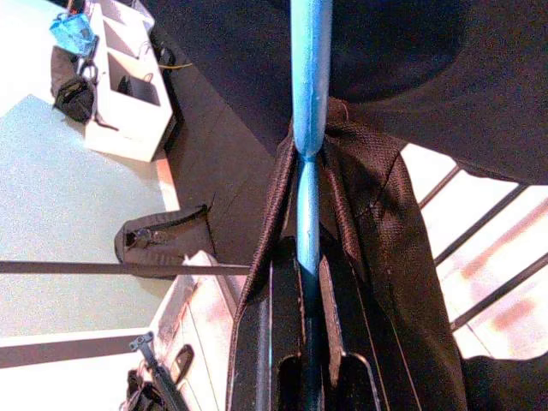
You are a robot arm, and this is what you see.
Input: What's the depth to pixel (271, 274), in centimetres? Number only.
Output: 8
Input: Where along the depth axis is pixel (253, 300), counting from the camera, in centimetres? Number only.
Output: 8
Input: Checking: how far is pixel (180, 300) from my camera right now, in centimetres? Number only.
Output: 96
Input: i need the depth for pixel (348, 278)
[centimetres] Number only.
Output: 8
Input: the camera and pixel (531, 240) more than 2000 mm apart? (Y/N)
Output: N
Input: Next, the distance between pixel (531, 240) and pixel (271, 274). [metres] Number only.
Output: 0.81
